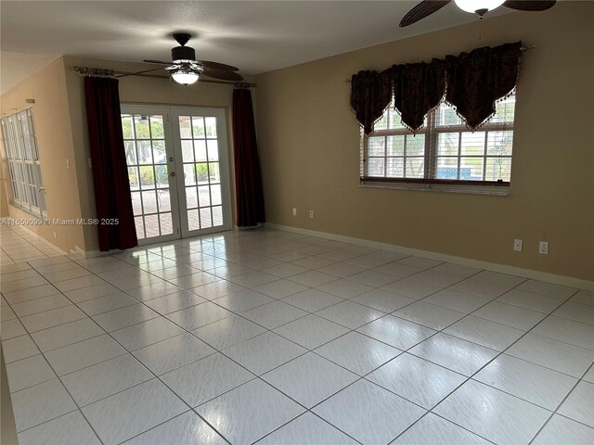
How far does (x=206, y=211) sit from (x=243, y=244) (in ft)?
3.54

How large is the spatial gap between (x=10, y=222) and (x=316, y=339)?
26.9 ft

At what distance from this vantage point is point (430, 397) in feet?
6.88

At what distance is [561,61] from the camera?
3420mm

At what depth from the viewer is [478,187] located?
407cm

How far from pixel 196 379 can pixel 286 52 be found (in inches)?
157

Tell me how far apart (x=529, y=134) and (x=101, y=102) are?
185 inches

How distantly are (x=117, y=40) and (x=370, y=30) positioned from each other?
2.59m

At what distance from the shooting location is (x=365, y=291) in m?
3.62

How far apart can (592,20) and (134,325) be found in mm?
4331

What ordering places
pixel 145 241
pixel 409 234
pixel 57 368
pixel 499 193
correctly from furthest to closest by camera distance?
pixel 145 241
pixel 409 234
pixel 499 193
pixel 57 368

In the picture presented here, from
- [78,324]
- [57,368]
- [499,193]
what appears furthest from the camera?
[499,193]

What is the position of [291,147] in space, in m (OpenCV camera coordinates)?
(-0.08, -1.12, 6.00)

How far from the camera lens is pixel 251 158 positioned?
6.32 meters

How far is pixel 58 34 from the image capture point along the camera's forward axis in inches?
150

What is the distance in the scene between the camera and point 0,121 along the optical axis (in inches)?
316

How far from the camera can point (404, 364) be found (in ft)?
7.90

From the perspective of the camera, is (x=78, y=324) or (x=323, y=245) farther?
(x=323, y=245)

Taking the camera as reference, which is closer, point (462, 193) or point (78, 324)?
point (78, 324)

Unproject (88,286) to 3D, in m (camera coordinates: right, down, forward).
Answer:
(-2.08, 0.63, 4.00)

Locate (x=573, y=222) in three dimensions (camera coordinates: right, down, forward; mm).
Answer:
(2415, -4, 3512)

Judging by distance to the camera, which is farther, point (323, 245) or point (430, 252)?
point (323, 245)

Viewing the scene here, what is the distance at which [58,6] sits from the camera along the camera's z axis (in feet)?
10.2
